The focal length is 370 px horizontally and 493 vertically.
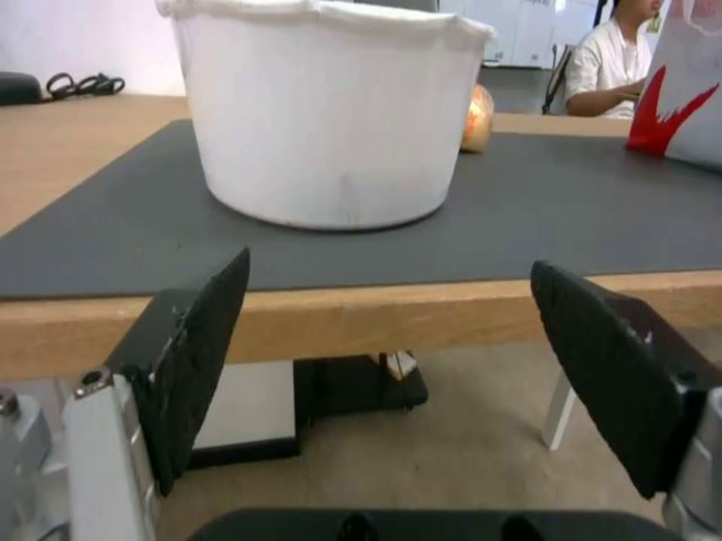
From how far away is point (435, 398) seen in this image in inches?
50.85

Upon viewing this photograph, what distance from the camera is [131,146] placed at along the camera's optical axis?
39.0 cm

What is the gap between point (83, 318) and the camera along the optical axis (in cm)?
17.5

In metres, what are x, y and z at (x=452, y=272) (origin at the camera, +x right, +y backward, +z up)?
(0.056, -0.223, 0.000)

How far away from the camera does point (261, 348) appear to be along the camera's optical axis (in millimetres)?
199

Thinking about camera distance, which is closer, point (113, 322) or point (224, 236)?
point (113, 322)

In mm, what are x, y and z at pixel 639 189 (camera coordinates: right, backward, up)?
(299, -387, 66)

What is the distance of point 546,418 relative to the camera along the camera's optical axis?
3.818 ft

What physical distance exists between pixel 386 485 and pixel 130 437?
106.8cm

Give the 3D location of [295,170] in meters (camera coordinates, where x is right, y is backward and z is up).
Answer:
(-0.038, -0.217, 0.045)

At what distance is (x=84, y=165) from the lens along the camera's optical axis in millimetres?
328

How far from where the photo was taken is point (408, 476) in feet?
3.481

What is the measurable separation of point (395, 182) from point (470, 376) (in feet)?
4.149

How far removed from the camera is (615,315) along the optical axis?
0.092 m

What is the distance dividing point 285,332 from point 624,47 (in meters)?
2.481

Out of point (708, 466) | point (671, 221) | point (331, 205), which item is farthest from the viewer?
point (671, 221)

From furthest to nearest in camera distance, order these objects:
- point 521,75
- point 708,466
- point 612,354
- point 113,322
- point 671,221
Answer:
point 521,75 > point 671,221 > point 113,322 > point 612,354 > point 708,466

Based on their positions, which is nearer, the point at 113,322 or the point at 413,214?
the point at 113,322

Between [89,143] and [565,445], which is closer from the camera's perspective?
[89,143]

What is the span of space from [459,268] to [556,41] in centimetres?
339.4

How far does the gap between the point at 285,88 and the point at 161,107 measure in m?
0.522

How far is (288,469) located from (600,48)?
2.180 m

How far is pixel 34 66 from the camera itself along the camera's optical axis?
675 mm
